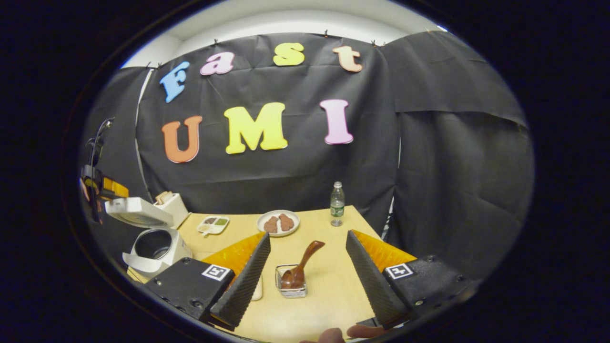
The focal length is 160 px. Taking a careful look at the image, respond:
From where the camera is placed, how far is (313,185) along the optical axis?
0.881 metres

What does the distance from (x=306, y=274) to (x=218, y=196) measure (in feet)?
2.277

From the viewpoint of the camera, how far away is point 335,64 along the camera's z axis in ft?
2.508

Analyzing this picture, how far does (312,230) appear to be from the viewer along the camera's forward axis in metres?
0.621

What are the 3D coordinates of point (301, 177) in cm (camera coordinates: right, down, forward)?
(-2.4, 2.1, 86.1)

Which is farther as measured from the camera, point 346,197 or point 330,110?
point 346,197

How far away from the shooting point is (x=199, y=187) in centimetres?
75.4

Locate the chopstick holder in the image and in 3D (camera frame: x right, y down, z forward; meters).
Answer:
(290, 285), at (-0.038, 0.305, 0.274)

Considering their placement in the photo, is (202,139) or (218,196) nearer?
(202,139)

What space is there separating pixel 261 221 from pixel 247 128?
0.568 meters

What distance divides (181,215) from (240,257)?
86.2cm

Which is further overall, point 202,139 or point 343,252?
point 202,139

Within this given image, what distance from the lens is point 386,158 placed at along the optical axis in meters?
0.916

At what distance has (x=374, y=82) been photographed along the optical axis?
811mm

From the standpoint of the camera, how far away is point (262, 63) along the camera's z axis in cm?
69.8

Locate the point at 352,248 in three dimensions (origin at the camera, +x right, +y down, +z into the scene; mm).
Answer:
(42, 78, 121)

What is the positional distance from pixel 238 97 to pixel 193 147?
1.367 ft

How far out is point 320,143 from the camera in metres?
0.845
